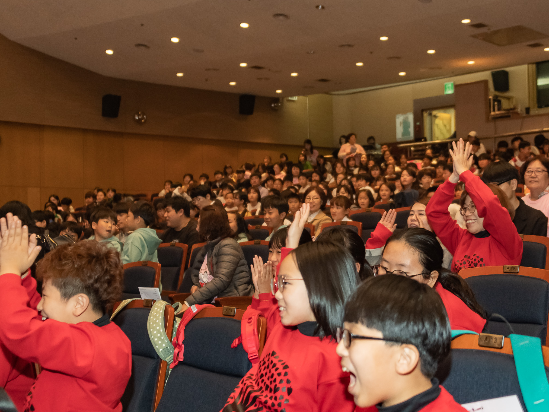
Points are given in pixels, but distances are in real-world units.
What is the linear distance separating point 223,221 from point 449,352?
294 centimetres

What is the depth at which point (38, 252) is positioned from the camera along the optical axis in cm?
207

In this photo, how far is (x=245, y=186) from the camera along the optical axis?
11.3 meters

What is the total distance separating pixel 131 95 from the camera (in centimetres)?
1408

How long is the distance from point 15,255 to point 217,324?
0.70 meters

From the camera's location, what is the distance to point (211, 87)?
48.3 ft

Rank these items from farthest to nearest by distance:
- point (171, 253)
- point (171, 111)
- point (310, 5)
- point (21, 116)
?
point (171, 111) > point (21, 116) > point (310, 5) > point (171, 253)

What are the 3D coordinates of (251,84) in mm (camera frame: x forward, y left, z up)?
(14578, 571, 3045)

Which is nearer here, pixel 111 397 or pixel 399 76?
pixel 111 397

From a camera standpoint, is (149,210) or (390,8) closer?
(149,210)

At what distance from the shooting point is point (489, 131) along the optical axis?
1279cm

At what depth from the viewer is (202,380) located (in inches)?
79.7

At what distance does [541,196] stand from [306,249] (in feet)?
10.4

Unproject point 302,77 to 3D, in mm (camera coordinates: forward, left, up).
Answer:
(13762, -679, 3069)

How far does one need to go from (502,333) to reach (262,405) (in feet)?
3.83

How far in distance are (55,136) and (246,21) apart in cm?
562

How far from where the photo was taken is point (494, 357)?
1437 mm

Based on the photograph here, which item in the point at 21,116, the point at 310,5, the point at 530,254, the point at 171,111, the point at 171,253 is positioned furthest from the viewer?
the point at 171,111

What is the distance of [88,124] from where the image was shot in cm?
1329

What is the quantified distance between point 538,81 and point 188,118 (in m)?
9.16

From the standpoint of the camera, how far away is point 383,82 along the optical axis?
14520mm

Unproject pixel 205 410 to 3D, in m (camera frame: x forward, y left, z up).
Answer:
(1.95, 0.23, -0.68)

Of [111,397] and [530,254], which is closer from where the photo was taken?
[111,397]
